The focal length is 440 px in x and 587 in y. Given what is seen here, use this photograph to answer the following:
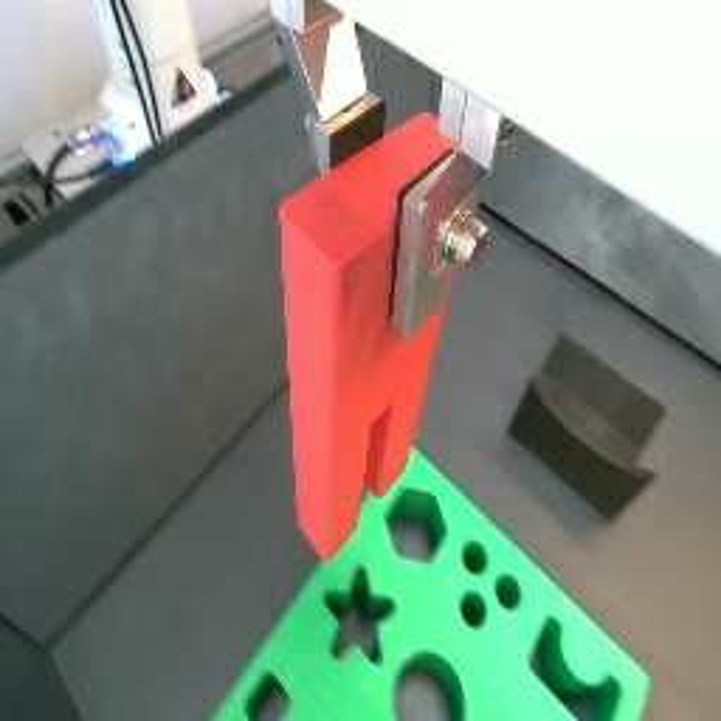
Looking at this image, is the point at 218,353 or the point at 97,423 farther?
the point at 218,353

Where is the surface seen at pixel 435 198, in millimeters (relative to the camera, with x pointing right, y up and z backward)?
(21, 31, -110)

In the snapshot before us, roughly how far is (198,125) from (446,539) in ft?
1.25

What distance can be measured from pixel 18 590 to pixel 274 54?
37.06 inches

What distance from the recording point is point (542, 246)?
1.989 feet

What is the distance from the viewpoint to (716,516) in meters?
0.44

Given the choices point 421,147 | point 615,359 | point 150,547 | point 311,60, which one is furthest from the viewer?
point 615,359

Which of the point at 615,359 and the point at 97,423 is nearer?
the point at 97,423

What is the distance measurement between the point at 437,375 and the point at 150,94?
43.0 centimetres

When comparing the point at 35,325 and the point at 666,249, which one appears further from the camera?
the point at 666,249

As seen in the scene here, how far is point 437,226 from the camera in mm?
114

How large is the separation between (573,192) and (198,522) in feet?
1.81

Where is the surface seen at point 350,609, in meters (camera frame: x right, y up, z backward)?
(-0.001, -0.162, -0.385)

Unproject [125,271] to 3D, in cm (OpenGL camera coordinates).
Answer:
(-20.5, 6.2, -39.7)

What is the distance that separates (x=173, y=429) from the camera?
42.6 centimetres

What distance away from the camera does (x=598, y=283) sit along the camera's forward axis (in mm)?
574

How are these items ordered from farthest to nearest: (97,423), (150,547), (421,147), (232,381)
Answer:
1. (232,381)
2. (150,547)
3. (97,423)
4. (421,147)

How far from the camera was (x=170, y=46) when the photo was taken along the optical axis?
1.740 feet

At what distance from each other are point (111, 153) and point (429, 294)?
0.65 metres

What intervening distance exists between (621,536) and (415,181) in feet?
1.37

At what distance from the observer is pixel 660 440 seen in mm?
475

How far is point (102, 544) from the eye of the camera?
15.48 inches

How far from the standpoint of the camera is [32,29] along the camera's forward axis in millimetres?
745
